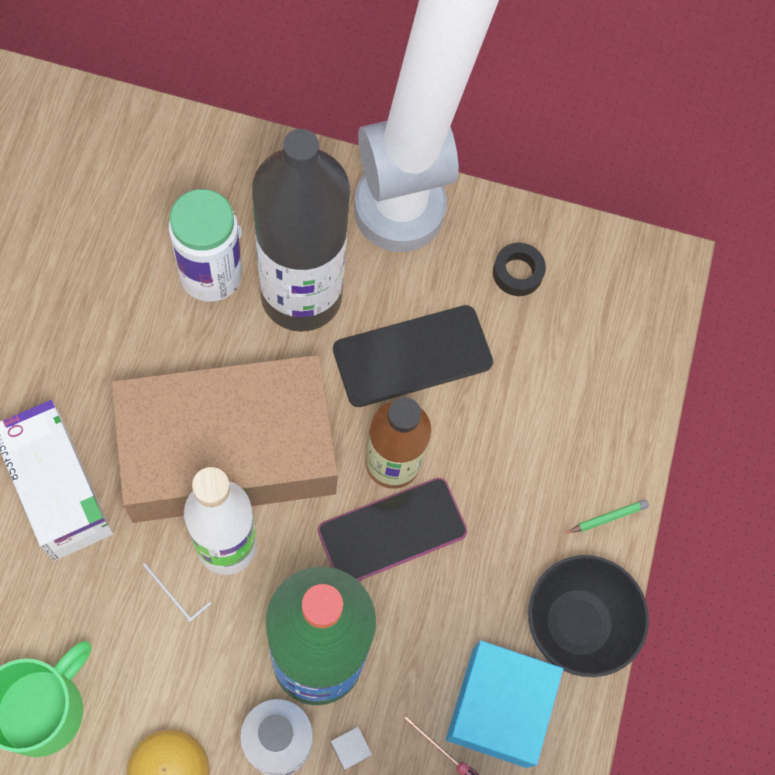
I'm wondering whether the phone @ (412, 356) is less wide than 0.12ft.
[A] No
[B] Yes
[A]
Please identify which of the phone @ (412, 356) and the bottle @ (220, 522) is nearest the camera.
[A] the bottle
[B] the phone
[A]
